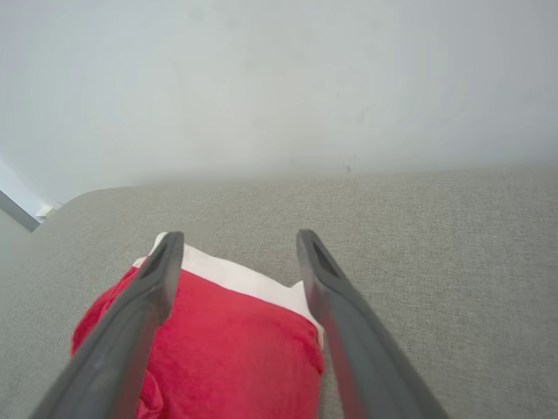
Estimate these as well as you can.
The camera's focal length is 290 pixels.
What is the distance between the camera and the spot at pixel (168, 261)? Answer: The spot at pixel (168, 261) sits about 8.9 cm away.
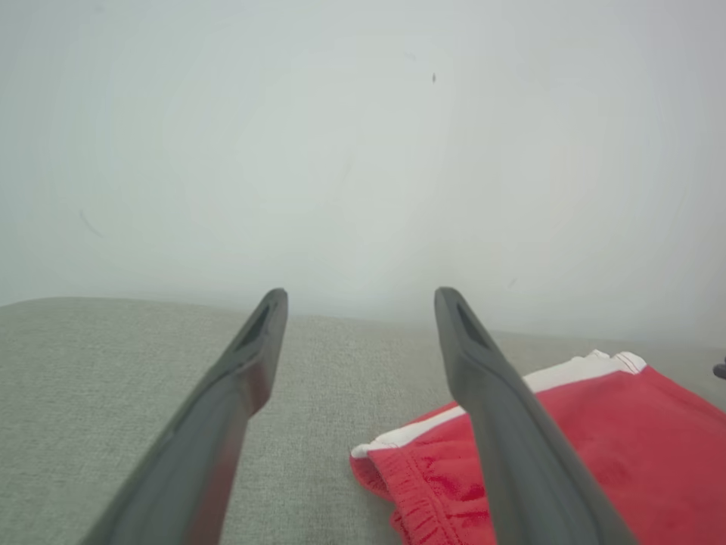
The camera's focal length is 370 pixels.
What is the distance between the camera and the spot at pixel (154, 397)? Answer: The spot at pixel (154, 397) sits about 24.1 cm away.
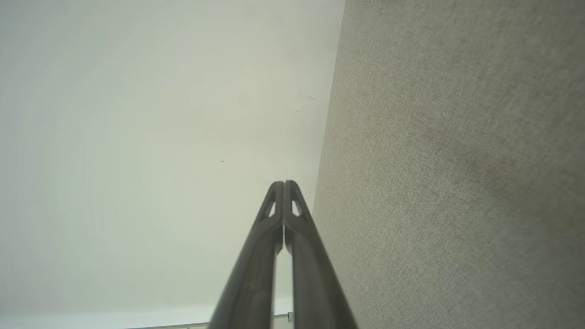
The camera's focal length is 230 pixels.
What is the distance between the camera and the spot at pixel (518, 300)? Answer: The spot at pixel (518, 300) sits about 10.6 cm away.
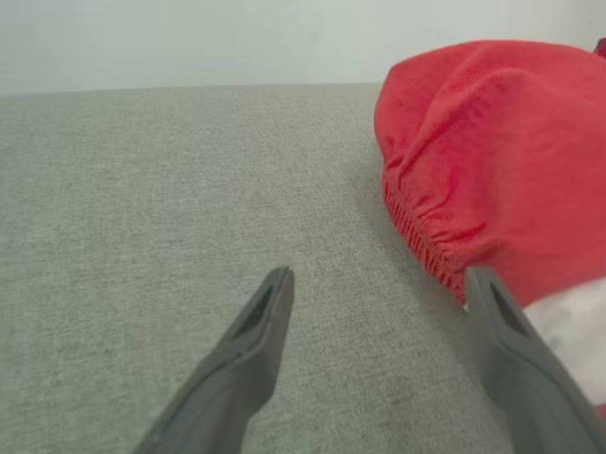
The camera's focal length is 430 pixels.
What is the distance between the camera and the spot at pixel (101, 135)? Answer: The spot at pixel (101, 135) sits about 26.3 cm away.
